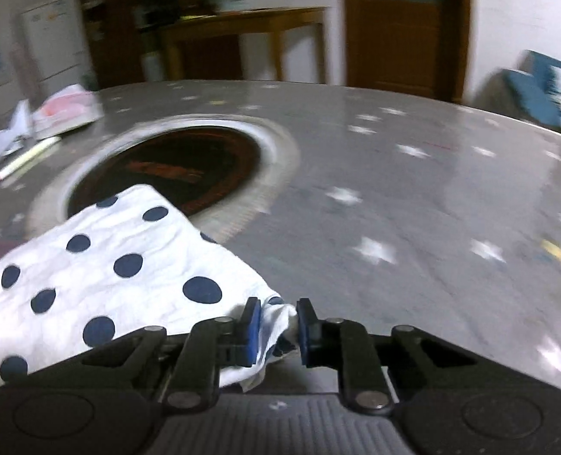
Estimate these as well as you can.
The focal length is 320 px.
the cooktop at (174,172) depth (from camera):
13 inches
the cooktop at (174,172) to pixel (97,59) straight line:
157 inches
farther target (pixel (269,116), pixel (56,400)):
pixel (269,116)
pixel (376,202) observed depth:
10 inches
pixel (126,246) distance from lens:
7 inches
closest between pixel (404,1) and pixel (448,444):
pixel (448,444)
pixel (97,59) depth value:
120 inches
